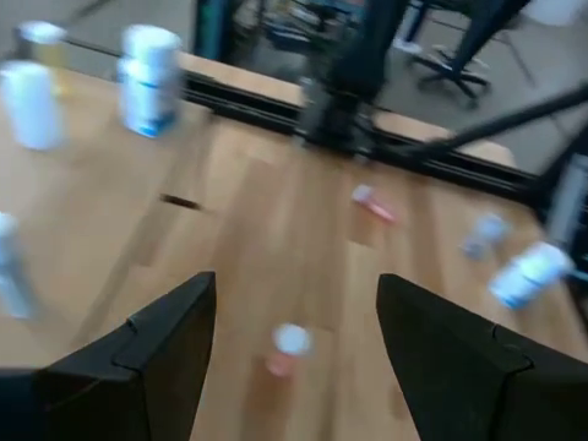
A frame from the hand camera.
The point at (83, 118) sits 34.9 centimetres from the camera.
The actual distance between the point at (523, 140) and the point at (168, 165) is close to 248.7 centimetres.
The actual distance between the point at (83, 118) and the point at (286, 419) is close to 33.0 centimetres.
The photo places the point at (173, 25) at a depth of 271.5 centimetres.
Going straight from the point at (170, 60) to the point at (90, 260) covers 17.4 centimetres.
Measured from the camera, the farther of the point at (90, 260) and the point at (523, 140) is the point at (523, 140).
